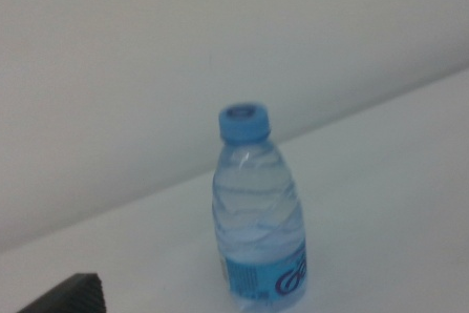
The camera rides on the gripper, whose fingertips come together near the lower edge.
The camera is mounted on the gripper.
| approach-axis distance from fingertips to the bottle | 7.3 inches |
| the bottle left-right offset from the gripper axis | left 0.5 inches |
